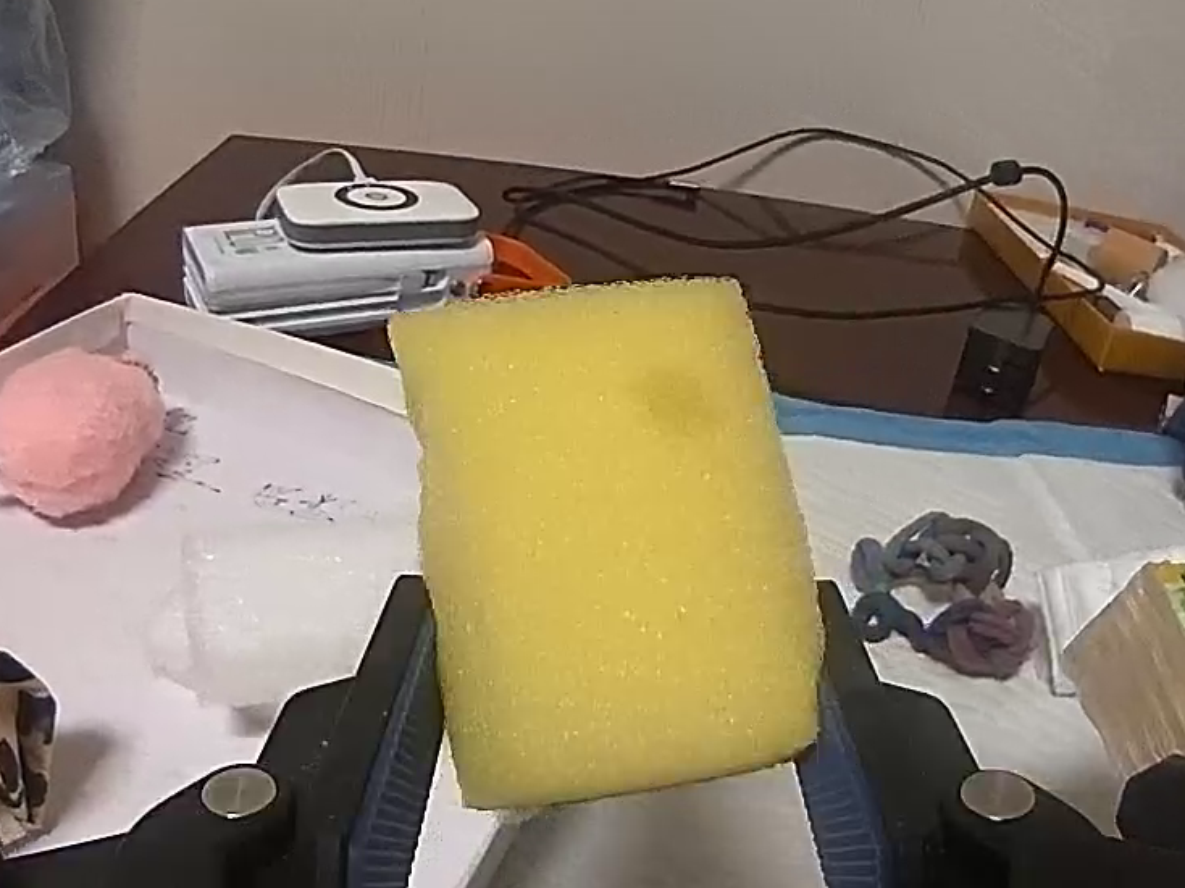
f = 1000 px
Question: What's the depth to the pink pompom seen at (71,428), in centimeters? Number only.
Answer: 29.8

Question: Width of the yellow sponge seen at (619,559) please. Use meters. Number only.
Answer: 0.041

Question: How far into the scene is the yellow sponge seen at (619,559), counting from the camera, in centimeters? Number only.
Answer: 10.0

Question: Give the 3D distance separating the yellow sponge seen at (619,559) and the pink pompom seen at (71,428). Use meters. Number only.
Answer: 0.269

